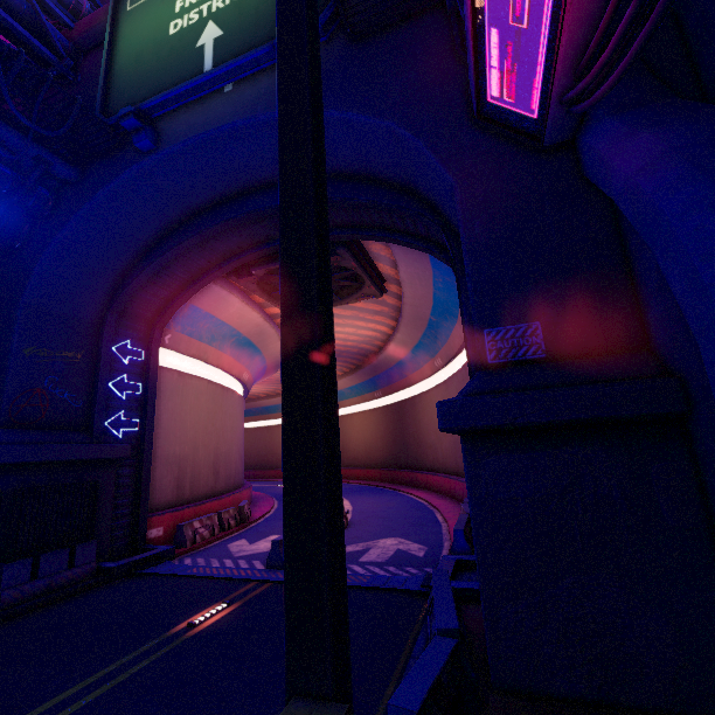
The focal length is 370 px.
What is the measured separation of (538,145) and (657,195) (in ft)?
10.6

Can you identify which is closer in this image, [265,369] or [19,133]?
[19,133]

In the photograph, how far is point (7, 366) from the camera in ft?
36.2

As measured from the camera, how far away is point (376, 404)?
41062 mm

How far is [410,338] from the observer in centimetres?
2574

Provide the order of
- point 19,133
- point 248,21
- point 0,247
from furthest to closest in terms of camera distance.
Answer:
point 0,247, point 19,133, point 248,21

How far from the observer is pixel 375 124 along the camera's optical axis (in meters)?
8.48

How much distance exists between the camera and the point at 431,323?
2167cm

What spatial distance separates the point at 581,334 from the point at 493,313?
1.38 metres

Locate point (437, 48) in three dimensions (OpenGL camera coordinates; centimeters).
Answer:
(174, 673, -813)

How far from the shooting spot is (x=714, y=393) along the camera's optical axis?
3697mm

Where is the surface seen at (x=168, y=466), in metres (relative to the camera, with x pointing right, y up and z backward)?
(-8.54, -4.95, -16.83)

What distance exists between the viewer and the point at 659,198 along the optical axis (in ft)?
13.9

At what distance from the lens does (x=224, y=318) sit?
19.4m

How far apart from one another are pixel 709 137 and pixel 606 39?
3546mm

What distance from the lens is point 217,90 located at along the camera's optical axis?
1034cm

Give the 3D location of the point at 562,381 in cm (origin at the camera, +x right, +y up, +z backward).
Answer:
(309, -36, -568)

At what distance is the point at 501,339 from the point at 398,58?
22.7ft

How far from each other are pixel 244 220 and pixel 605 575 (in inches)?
513

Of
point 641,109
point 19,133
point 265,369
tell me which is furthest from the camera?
point 265,369

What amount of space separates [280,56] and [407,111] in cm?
723
